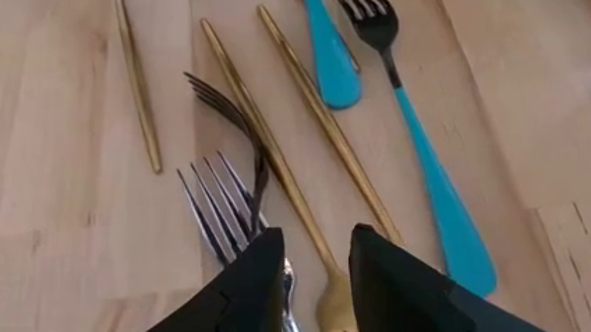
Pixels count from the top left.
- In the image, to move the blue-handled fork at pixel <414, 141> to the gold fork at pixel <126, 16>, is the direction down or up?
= up
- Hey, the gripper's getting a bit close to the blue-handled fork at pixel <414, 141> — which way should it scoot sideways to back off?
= left
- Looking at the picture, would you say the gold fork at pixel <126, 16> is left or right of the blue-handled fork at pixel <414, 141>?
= left
